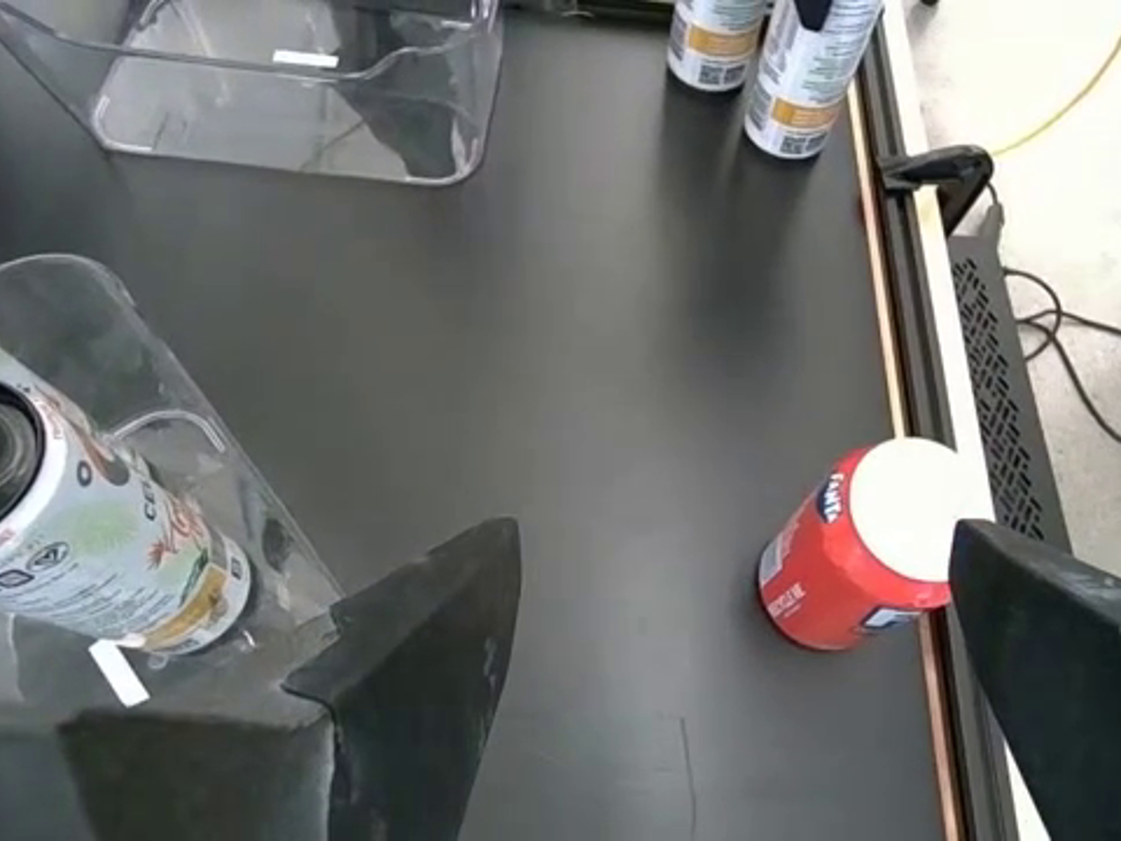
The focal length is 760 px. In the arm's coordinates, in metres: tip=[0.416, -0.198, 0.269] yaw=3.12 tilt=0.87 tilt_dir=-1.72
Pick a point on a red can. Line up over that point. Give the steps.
Red can: at (851, 573)
Where the gripper would land: (594, 743)
Offset right in the picture ≈ 0.082 m
Offset up in the picture ≈ 0.048 m
Picture right, in the arm's axes = (cos(yaw), sin(yaw)) = (cos(3.12), sin(3.12)) = (-1.000, 0.022)
Picture up, in the arm's axes = (-sin(yaw), cos(yaw)) = (-0.022, -1.000)
Move = offset right × picture right + offset up × picture up = 0.082 × (-1.000, 0.022) + 0.048 × (-0.022, -1.000) = (-0.083, -0.046) m
Target = tip + move = (0.416, -0.198) + (-0.083, -0.046) = (0.333, -0.244) m
Distance to move = √((-0.083)² + (-0.046)²) = 0.095 m
Lined up before moving (within 0.02 m)? 0.095 ≥ 0.02, so no
